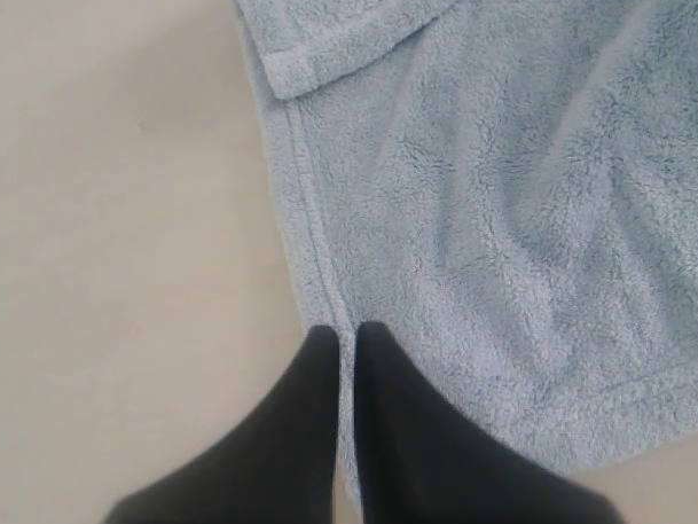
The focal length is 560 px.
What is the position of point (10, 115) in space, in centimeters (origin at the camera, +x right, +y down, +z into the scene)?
(-21.0, -9.1, 34.9)

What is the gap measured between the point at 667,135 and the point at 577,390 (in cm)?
10.8

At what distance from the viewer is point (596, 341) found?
22.3 centimetres

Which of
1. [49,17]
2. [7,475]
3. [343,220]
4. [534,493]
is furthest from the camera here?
[49,17]

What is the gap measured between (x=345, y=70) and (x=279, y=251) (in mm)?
93

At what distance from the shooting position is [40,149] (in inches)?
13.25

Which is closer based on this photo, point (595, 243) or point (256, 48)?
point (595, 243)

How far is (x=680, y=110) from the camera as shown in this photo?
229 mm

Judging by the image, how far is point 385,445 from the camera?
72 mm

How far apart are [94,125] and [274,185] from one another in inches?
5.12

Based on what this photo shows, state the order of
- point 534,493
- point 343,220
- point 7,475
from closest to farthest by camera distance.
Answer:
1. point 534,493
2. point 343,220
3. point 7,475

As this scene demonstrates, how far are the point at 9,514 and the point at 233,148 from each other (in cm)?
22.1

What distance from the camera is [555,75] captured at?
0.245 m

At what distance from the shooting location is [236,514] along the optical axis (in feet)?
0.174

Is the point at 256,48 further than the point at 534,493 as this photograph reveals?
Yes

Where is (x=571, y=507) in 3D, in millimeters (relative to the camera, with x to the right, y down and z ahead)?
(21, 23, 55)

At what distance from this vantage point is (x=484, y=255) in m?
0.236

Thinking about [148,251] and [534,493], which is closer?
[534,493]

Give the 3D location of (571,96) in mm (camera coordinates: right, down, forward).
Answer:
(95, -71, 241)

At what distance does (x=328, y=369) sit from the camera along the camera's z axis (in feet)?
0.313

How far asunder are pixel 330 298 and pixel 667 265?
0.136 metres

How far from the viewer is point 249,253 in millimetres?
281

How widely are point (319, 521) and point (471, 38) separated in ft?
0.818
